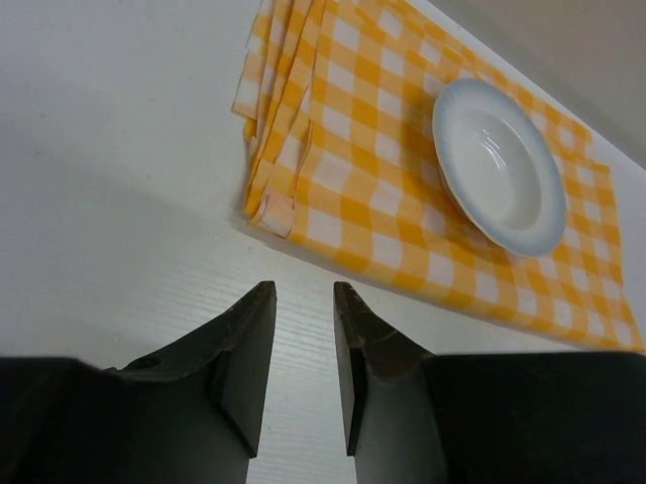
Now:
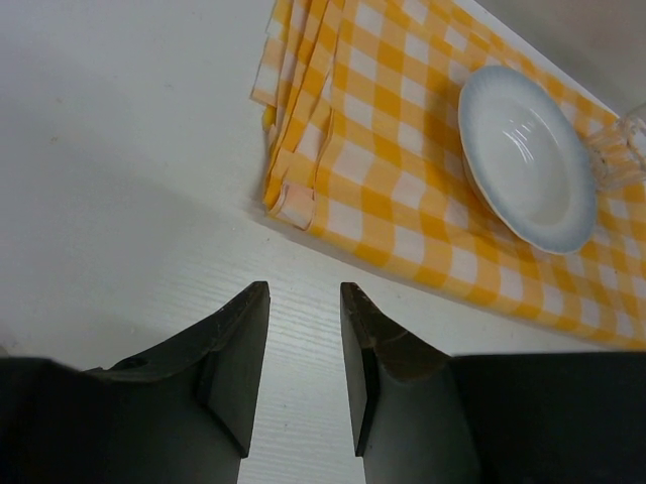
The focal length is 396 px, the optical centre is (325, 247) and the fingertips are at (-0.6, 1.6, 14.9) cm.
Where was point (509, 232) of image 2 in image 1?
[484, 237]
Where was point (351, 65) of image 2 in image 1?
[329, 78]
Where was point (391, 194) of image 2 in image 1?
[369, 202]
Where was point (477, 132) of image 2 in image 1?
[452, 142]
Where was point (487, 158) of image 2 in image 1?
[461, 167]
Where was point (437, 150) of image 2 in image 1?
[413, 159]
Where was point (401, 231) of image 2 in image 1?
[379, 238]
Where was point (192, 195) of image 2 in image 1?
[174, 205]
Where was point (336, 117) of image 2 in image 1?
[315, 129]
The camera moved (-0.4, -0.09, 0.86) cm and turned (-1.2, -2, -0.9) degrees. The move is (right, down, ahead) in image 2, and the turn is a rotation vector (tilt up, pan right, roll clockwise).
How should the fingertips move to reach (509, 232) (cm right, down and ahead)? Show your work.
Same point in image 1: (484, 237)
Lens distortion: small
With the camera's turn undone = (484, 237) rotated by (1.2, 2, 0.9) degrees = (501, 231)
Parallax in x = 501 - 509 = -8 px, too small to triangulate
Depth ≈ 34.2 cm
Right of the camera = (x - centre x) · depth / focal length = (509 - 325) · 34.2 / 396 = 15.9 cm
Down from the camera = (y - centre y) · depth / focal length = (232 - 247) · 34.2 / 396 = -1.3 cm
Offset = (right, down, depth) - fingertips = (15.9, -1.3, 34.2) - (-0.6, 1.6, 14.9) = (16.5, -2.9, 19.3) cm
Is that point where the fingertips would close? no
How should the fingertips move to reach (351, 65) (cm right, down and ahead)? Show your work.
Same point in image 1: (329, 78)
Lens distortion: small
With the camera's turn undone = (329, 78) rotated by (1.2, 2, 0.9) degrees = (346, 68)
Parallax in x = 346 - 351 = -5 px, too small to triangulate
Depth ≈ 30.8 cm
Right of the camera ≈ 2.1 cm
Down from the camera ≈ -14.3 cm
Offset = (right, down, depth) - fingertips = (2.1, -14.3, 30.8) - (-0.6, 1.6, 14.9) = (2.7, -15.9, 15.9) cm
Is that point where the fingertips would close? no
